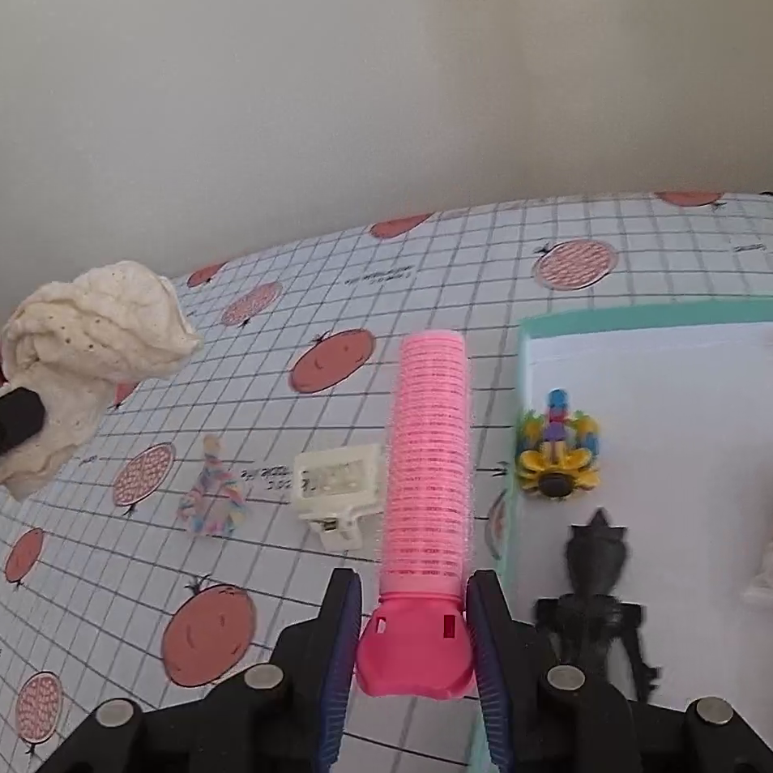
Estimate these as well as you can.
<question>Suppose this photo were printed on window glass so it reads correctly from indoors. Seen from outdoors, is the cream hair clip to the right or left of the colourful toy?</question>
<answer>Right.</answer>
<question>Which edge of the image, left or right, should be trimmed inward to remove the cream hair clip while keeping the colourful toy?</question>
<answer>Left.</answer>
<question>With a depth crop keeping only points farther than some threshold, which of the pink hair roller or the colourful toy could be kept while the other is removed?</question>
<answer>The colourful toy.</answer>
